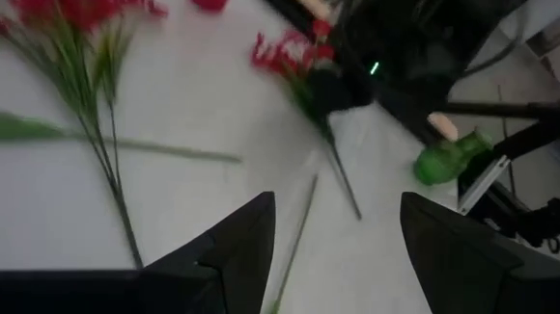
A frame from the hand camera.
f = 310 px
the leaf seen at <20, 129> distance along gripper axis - 165 mm
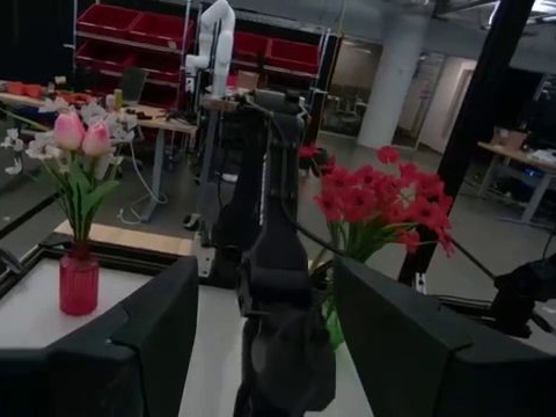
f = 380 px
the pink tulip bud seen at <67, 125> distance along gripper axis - 364 mm
